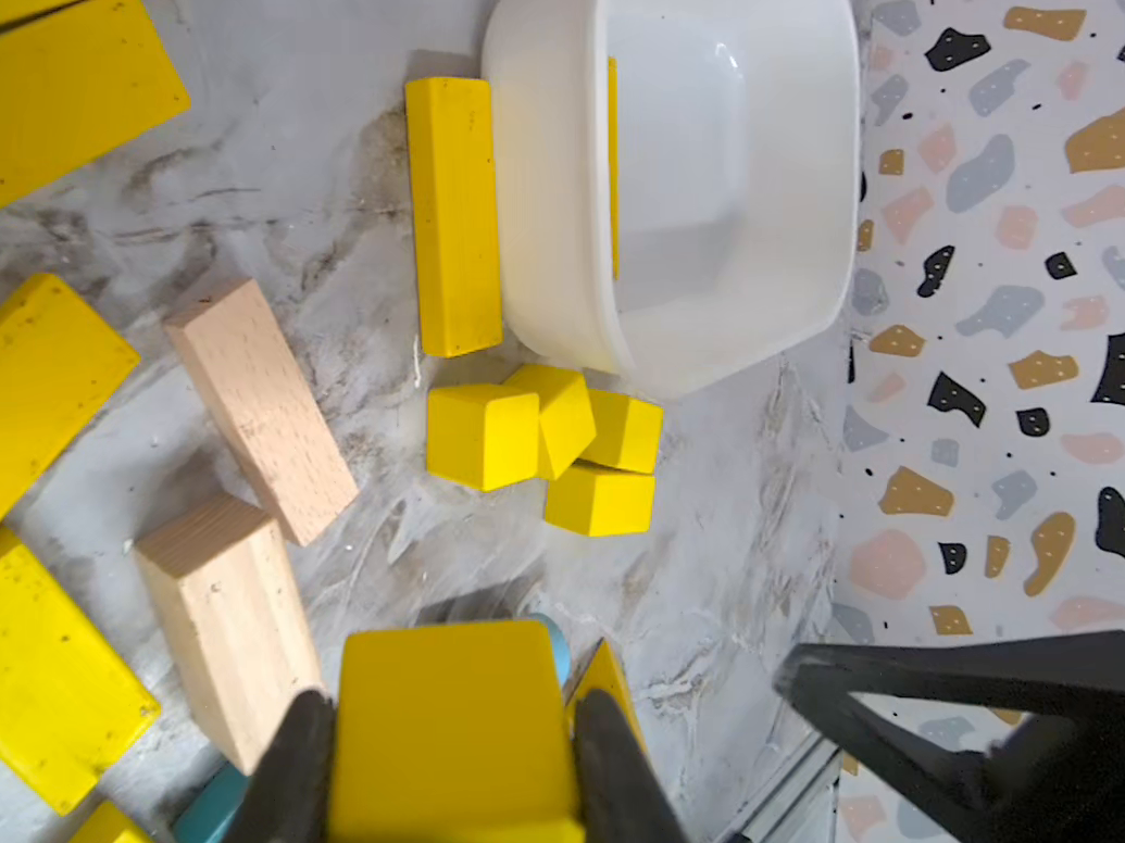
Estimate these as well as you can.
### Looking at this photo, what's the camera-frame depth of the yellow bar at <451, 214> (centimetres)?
About 25.3 cm.

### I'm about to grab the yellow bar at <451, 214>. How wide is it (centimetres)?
It's about 3.1 cm across.

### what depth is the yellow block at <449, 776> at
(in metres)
The yellow block at <449, 776> sits about 0.082 m away.

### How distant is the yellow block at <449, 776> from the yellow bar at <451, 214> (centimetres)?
Looks like 18.9 cm.

